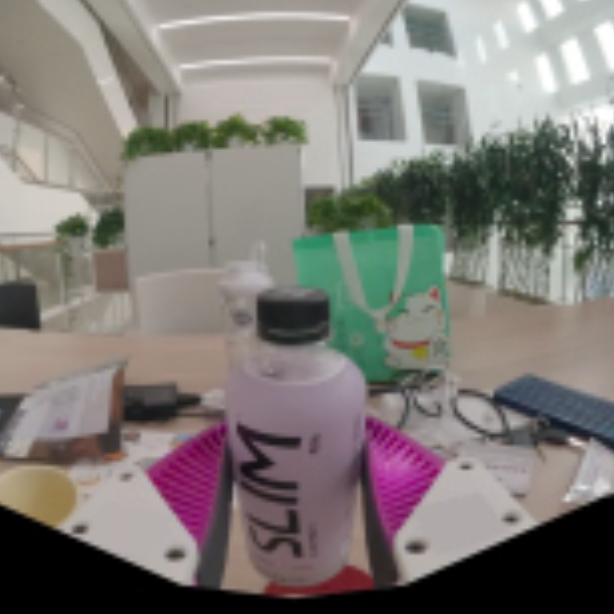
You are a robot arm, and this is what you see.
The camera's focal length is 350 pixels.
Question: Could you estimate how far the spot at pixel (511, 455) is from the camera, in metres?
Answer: 0.326 m.

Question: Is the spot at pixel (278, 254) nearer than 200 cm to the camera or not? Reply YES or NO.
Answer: NO.

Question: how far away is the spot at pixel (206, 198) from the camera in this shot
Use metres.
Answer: 2.727 m.

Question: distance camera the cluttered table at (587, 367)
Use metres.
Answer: 0.513 m.

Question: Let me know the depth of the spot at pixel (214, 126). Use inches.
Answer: 108.5 in.

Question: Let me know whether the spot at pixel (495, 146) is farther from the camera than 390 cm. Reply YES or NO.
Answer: NO.

